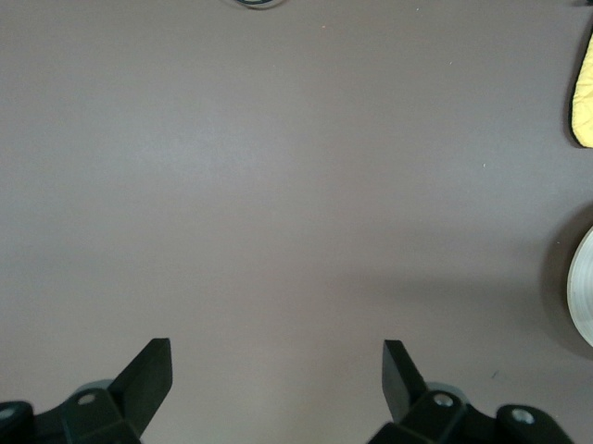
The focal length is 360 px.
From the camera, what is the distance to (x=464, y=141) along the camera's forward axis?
607mm

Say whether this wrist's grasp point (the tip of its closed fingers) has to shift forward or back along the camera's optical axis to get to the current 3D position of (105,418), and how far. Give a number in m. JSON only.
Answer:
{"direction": "back", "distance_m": 0.069}

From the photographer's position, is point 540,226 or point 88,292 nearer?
point 540,226

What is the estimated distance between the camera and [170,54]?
612 mm

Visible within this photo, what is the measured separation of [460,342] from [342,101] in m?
0.48

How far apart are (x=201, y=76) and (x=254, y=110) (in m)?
0.11

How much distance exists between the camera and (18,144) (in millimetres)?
641

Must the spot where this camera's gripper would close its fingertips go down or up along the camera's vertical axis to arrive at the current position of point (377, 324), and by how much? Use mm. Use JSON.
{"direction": "down", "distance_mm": 116}

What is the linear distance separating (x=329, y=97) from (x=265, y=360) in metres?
0.48

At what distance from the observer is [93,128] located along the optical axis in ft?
2.07

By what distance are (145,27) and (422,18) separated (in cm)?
46.5

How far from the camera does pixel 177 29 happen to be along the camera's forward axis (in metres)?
0.61

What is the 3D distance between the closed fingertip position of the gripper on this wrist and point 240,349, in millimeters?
537

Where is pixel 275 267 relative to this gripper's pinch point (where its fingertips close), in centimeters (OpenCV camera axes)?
(-3.2, 1.3, 48.0)

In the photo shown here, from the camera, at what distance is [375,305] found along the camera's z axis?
64.5cm

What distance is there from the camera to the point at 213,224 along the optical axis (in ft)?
2.10

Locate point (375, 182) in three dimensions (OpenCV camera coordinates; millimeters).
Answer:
(132, -75, 620)

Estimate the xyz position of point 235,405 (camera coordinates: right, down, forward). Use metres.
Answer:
(-0.121, 0.342, 0.678)

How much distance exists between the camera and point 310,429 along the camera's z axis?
0.68 m

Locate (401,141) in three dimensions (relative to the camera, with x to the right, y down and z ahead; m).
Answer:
(0.174, -0.145, 0.611)

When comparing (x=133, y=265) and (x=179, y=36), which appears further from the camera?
(x=133, y=265)

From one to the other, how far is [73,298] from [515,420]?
75.4 cm

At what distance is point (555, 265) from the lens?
62.3 centimetres

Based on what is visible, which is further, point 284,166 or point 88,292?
point 88,292

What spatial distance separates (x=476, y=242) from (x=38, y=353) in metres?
0.84
